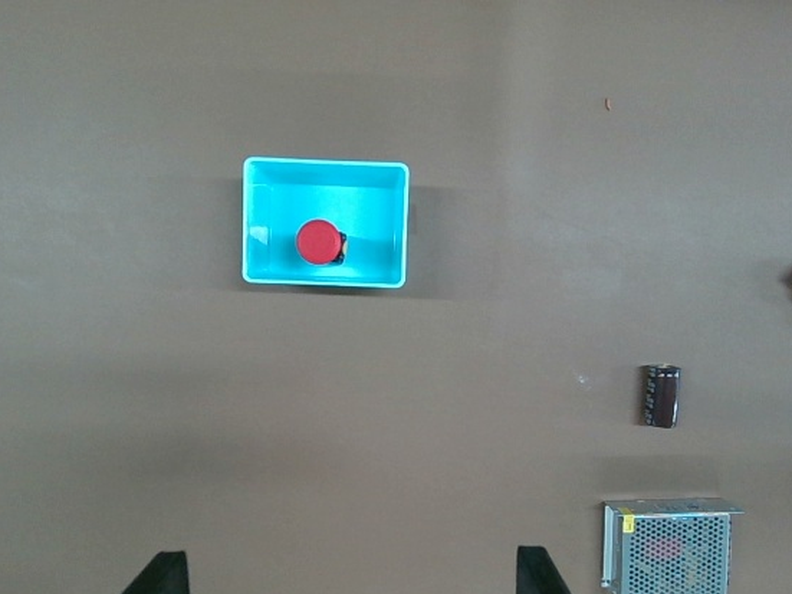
**To point the jaws dead-on at the red button, how much should they move horizontally and vertically in the tool frame? Use millimeters.**
Left 54 millimetres, then up 132 millimetres.

**Still short of the red button after the jaws advance 600 millimetres straight ahead?**
Nope.

